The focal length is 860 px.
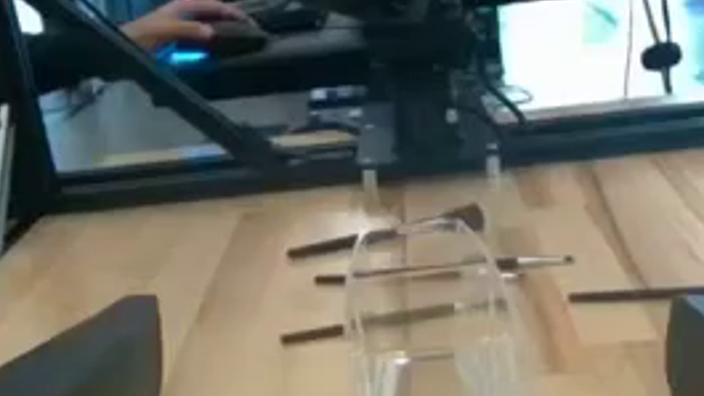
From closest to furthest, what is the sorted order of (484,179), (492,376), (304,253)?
(492,376) < (304,253) < (484,179)

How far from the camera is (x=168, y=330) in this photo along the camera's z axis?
546 millimetres

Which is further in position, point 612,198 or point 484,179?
point 484,179

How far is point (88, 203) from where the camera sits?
2.562ft

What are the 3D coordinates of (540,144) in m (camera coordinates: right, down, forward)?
(0.163, -0.046, 0.750)

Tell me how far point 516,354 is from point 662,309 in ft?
0.31

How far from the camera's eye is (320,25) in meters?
1.15

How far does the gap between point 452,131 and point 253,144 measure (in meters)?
0.17

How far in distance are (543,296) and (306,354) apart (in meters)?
0.15

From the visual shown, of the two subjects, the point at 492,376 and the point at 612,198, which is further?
the point at 612,198

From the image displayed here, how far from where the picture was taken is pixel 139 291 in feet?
2.00

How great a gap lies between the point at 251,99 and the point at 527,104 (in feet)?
1.30

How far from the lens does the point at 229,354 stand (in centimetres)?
50.8

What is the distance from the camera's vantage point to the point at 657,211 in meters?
0.62

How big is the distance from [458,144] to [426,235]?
5.85 inches

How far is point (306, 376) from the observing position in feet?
1.56

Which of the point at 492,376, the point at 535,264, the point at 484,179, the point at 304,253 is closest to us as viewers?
the point at 492,376

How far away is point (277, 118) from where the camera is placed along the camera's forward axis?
1.04 metres

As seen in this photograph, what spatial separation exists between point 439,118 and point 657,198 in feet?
0.64

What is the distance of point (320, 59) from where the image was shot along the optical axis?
42.23 inches

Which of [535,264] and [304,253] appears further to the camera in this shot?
[304,253]

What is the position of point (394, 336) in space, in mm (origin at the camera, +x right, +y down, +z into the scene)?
(24, 80, 502)

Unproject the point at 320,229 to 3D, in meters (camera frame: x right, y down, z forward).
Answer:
(-0.025, 0.024, 0.666)
